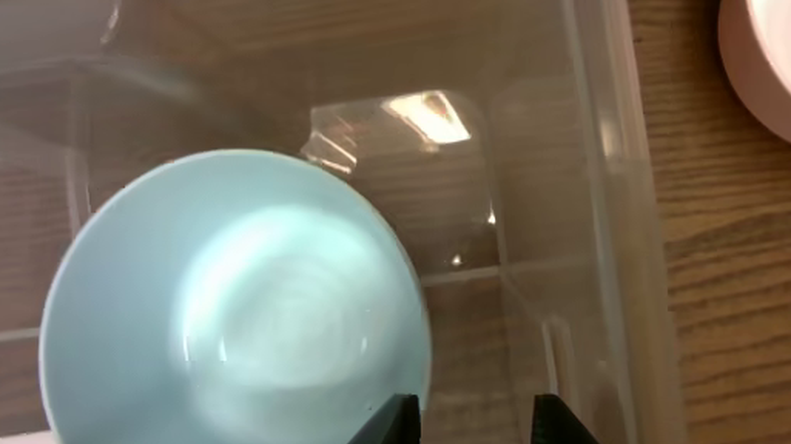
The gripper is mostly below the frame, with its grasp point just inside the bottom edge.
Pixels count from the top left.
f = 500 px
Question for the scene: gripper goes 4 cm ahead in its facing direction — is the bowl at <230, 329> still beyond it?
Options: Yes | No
Yes
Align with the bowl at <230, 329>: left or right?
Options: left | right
left
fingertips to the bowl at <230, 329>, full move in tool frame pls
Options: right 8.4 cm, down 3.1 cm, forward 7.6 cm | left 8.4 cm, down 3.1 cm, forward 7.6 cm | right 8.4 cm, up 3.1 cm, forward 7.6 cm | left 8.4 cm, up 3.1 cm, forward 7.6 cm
left 8.4 cm, down 3.1 cm, forward 7.6 cm
